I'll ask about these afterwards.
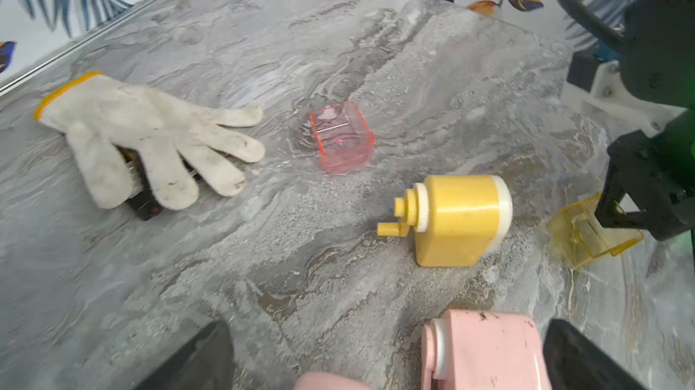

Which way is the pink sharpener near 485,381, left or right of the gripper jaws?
Should be right.

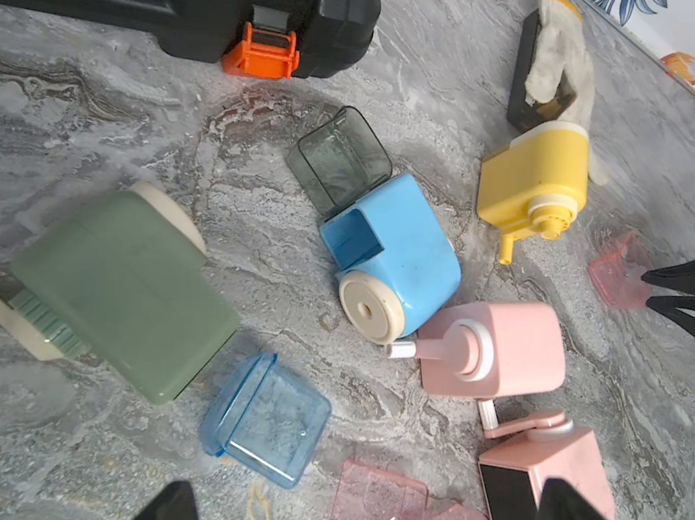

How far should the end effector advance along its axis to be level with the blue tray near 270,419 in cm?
About 11.0cm along the axis.

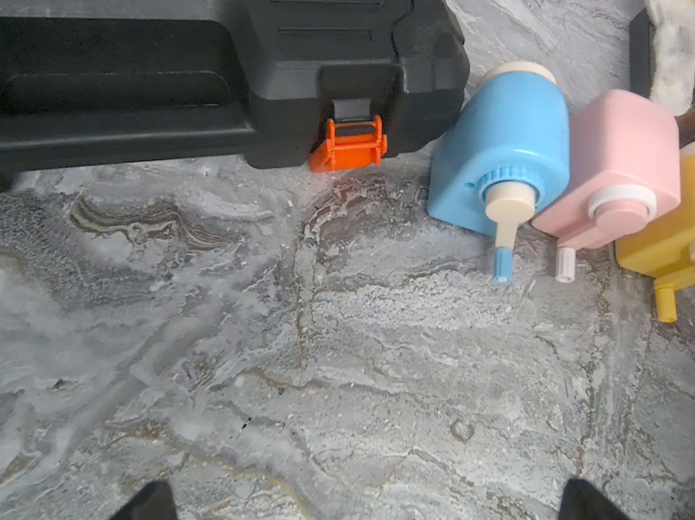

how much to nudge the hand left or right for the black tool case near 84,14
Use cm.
12.5cm to the left.

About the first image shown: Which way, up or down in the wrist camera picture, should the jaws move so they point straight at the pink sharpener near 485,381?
Should be down.

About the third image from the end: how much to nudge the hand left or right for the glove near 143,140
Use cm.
It's 20.8cm to the left.

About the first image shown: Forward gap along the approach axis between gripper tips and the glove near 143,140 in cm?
Close to 19.7cm.

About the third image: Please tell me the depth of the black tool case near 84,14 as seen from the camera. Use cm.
About 19.7cm.

